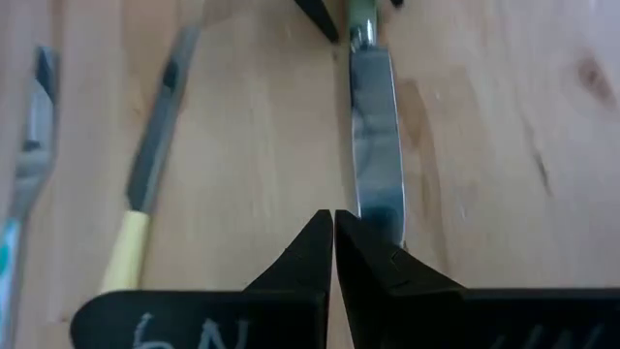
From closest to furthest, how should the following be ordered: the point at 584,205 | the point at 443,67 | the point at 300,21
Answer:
the point at 584,205, the point at 443,67, the point at 300,21

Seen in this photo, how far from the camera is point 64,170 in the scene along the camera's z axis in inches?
6.84

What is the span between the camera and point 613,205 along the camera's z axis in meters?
0.107

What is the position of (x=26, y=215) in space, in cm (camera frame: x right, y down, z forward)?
(-15.4, 2.4, 17.2)

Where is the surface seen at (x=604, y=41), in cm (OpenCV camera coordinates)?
(11.5, -5.0, 12.0)

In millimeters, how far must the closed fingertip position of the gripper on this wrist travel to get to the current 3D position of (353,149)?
39

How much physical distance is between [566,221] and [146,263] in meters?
0.171

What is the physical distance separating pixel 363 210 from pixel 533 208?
6.0 cm

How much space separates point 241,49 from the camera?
16.4 centimetres

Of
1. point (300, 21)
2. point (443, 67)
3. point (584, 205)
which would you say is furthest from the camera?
point (300, 21)

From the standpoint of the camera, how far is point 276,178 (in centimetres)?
14.1

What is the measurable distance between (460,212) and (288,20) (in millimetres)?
122

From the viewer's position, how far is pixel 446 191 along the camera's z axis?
121mm

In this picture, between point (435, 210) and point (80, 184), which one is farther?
point (80, 184)

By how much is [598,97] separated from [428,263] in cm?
8.8

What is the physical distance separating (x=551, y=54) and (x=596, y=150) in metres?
0.041

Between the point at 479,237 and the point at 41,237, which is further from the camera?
the point at 41,237

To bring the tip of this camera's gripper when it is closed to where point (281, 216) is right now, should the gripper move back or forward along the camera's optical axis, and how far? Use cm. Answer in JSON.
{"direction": "forward", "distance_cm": 2.6}

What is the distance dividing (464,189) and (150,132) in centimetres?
15.0

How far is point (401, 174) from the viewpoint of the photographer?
0.412ft

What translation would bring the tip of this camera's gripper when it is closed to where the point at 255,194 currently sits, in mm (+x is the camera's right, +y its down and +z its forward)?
(-33, -9, 32)

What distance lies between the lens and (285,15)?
0.532 ft

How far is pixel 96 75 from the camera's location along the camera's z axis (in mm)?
187

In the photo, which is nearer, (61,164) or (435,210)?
(435,210)

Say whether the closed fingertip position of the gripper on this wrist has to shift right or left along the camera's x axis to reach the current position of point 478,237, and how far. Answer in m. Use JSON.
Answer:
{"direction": "right", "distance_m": 0.052}

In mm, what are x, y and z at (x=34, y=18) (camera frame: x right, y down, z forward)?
(-188, -106, 216)

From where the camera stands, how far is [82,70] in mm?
190
